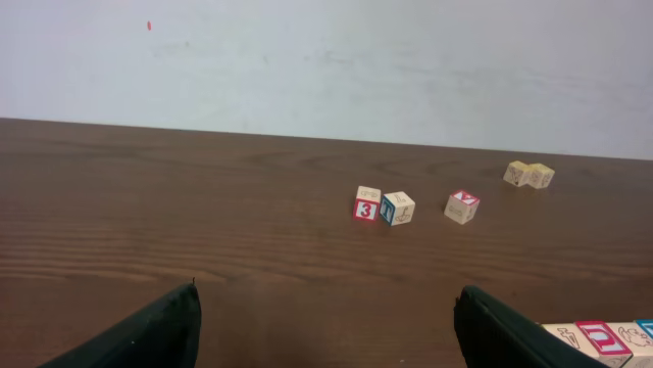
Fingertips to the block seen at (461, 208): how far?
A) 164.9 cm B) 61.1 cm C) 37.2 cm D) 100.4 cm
C

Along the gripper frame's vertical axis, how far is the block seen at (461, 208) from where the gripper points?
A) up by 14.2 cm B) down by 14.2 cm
B

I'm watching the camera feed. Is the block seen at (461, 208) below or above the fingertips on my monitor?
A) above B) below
A

